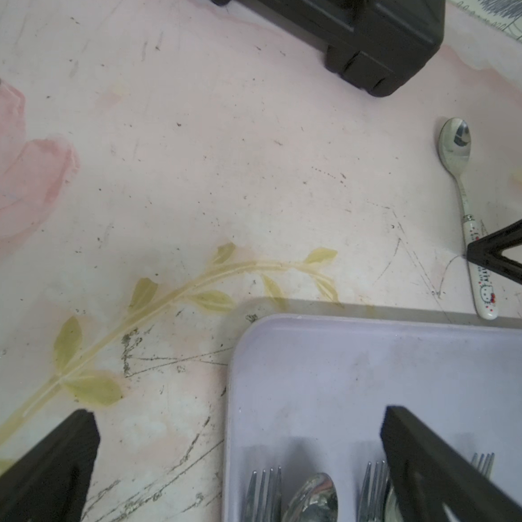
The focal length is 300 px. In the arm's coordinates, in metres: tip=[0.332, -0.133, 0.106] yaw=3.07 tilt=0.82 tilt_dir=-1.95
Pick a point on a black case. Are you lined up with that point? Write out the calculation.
Black case: pixel (384, 31)
Where the gripper would land, going straight down: (192, 393)
Offset right in the image ≈ 0.120 m
Offset up in the image ≈ 0.237 m
Image right, in the arm's axes = (cos(yaw), sin(yaw)) = (cos(3.07), sin(3.07)) = (-0.997, 0.072)
Image up, in the arm's axes = (-sin(yaw), cos(yaw)) = (-0.072, -0.997)
Move = offset right × image right + offset up × image up = 0.120 × (-0.997, 0.072) + 0.237 × (-0.072, -0.997) = (-0.137, -0.228) m
Target = tip + move = (0.332, -0.133) + (-0.137, -0.228) = (0.195, -0.361) m
Length of the move = √((-0.137)² + (-0.228)²) = 0.266 m
Lined up (within 0.02 m)? 0.266 ≥ 0.02, so no
